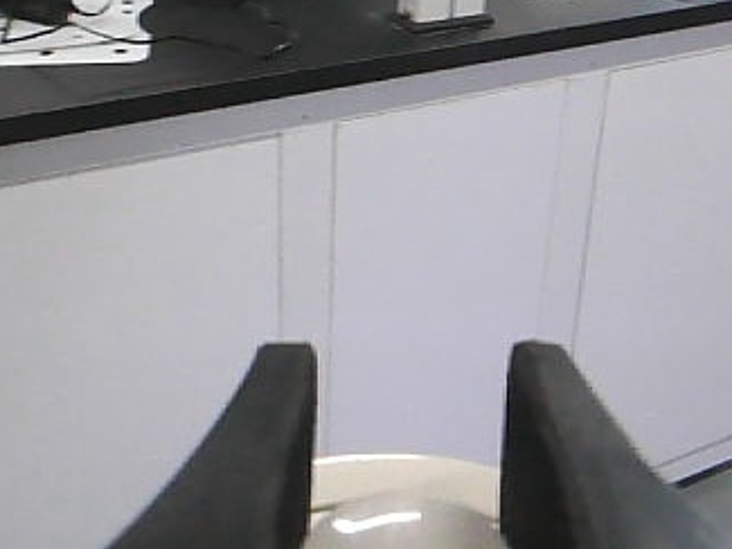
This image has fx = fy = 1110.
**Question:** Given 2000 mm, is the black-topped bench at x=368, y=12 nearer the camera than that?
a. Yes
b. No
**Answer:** a

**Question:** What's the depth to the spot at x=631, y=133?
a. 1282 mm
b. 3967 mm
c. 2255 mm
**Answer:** a

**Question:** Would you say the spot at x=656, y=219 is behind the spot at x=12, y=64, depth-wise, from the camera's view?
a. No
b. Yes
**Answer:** b

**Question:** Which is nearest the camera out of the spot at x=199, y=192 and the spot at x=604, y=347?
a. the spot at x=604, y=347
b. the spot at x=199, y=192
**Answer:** b

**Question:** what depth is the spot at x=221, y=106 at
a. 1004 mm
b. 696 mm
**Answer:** a

